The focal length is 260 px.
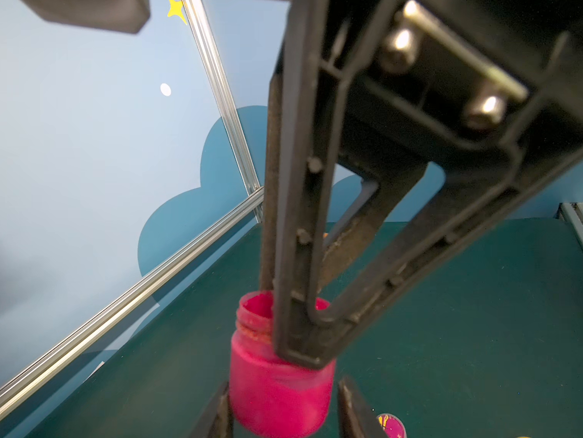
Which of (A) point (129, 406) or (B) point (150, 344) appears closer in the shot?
(A) point (129, 406)

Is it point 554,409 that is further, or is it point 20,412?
point 20,412

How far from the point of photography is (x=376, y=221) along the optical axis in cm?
10.6

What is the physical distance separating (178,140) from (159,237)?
0.694ft

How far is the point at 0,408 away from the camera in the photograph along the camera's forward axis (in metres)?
0.328

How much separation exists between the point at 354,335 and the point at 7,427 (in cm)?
58.2

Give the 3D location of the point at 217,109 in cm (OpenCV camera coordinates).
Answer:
(-19.6, -26.6, 69.3)

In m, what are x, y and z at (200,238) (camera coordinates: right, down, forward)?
(-0.217, 0.047, 0.605)

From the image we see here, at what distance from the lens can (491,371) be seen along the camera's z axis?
289 millimetres

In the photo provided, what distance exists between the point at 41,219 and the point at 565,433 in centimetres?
70.3

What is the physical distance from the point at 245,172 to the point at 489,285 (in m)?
0.609

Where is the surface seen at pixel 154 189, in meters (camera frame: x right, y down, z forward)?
(-0.298, -0.058, 0.556)

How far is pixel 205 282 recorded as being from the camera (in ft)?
1.918

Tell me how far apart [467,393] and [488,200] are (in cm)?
31.5

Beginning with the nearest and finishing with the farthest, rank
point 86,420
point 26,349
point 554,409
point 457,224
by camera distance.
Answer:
point 457,224
point 554,409
point 86,420
point 26,349

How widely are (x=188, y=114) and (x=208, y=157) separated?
0.334 feet

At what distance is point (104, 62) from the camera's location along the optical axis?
0.481 m

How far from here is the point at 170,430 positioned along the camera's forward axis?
311 millimetres

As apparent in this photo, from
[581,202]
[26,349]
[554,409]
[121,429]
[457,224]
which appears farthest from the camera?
[581,202]

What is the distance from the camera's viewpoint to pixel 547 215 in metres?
0.507

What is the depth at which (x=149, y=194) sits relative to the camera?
21.58 inches

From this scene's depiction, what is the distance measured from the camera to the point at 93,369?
446 mm
